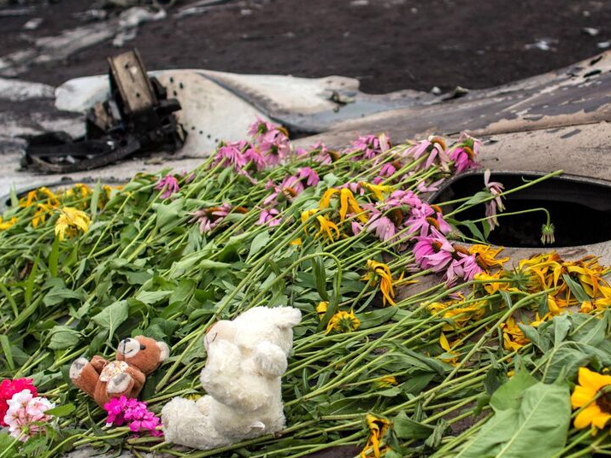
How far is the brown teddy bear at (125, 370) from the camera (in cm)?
253.3
